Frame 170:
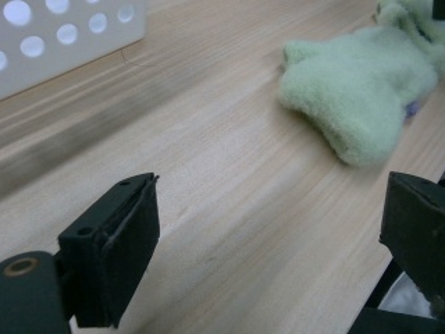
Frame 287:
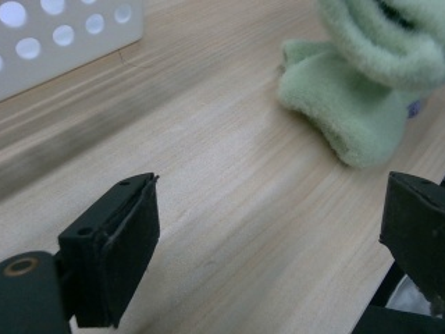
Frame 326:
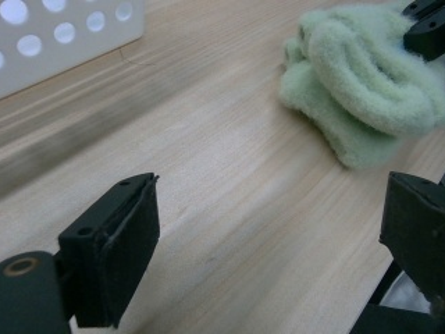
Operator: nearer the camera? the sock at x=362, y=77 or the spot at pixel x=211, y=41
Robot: the sock at x=362, y=77
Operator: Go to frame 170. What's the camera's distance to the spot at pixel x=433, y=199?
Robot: 68 mm
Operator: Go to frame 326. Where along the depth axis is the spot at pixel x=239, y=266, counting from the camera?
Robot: 121 mm
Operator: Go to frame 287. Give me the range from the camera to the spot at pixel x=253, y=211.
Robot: 134 mm
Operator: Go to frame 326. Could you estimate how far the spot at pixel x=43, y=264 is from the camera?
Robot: 62 mm
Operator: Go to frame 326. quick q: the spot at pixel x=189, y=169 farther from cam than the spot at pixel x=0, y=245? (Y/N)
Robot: Y
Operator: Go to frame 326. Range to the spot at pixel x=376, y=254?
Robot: 134 mm
